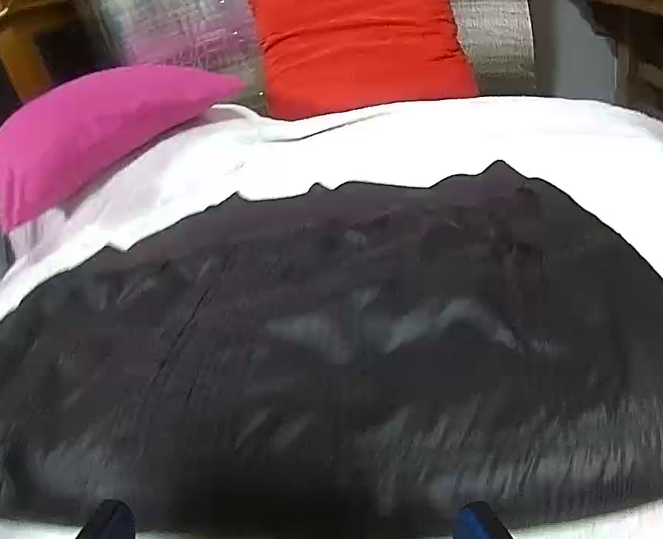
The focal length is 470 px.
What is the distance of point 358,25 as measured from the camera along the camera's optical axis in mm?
824

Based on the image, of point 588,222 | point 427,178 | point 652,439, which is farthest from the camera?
point 427,178

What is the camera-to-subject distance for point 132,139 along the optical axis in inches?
23.94

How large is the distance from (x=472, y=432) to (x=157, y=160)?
61.2 cm

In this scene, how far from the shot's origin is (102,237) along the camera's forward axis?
60.1 centimetres

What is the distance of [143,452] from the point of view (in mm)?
181

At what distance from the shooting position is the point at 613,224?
356mm

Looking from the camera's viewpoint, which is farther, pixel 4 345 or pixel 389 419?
pixel 4 345

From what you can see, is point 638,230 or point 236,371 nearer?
point 236,371

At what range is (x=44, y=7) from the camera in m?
0.81

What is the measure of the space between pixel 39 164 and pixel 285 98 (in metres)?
0.45

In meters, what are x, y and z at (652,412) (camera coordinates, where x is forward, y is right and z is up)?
(0.147, 0.130, -0.048)

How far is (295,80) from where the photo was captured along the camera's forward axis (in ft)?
2.71

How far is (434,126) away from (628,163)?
0.871 ft

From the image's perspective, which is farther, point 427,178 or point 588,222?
point 427,178

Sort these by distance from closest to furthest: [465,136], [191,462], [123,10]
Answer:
[191,462]
[465,136]
[123,10]

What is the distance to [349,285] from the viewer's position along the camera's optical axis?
24.3cm

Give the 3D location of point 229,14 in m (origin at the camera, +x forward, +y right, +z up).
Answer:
(0.935, -0.211, 0.595)

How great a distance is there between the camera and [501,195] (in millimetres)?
339

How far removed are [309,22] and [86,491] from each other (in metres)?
0.91

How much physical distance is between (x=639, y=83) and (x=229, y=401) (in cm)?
114.8

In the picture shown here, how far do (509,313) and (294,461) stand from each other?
0.12 meters

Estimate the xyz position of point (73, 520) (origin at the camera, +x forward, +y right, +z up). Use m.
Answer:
(0.186, -0.133, -0.123)
